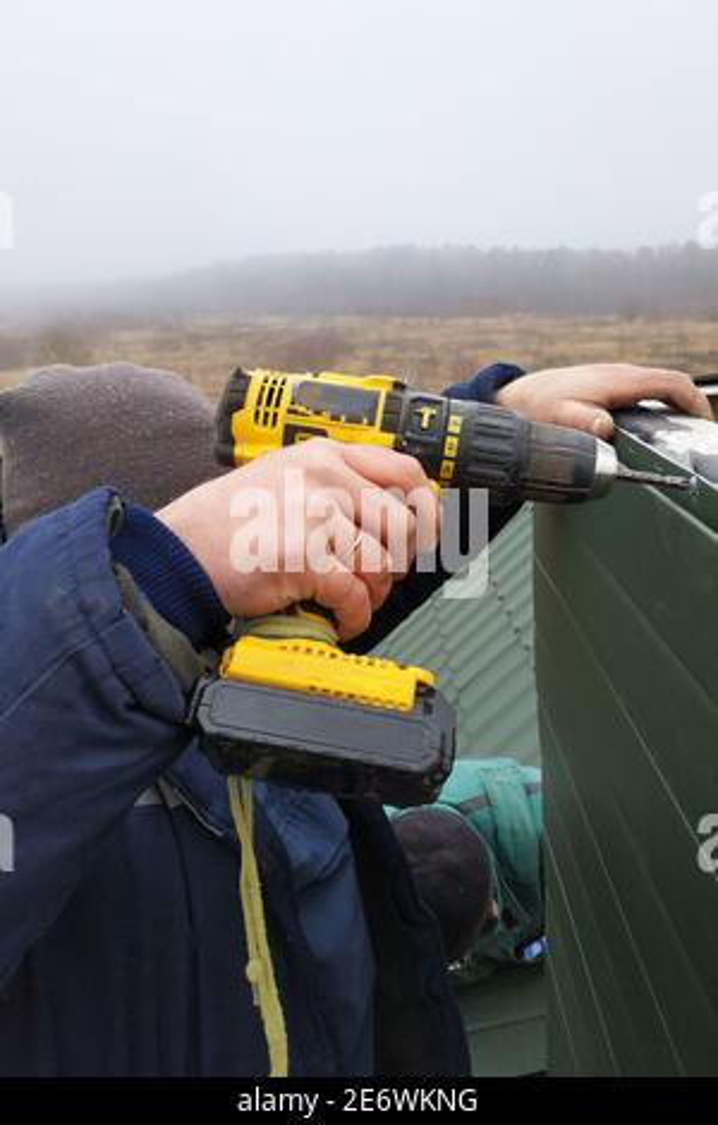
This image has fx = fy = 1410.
Next: overall length of the drill battery pack. Roughly is fine. 117 mm.
I'm about to grab the drill battery pack. How wide is it? Roughly is fine. 62 mm.
Could a parallel gripper set to 100 mm close around the yellow and black power drill at column 297, row 647? No.
